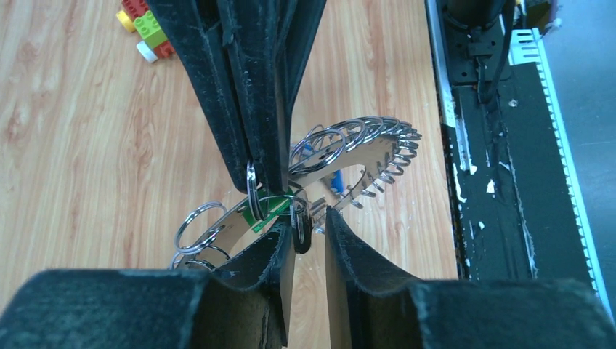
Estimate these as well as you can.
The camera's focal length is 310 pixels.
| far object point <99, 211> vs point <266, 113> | Point <99, 211>. |
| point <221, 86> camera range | 0.077 m. |
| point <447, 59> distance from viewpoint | 0.387 m. |
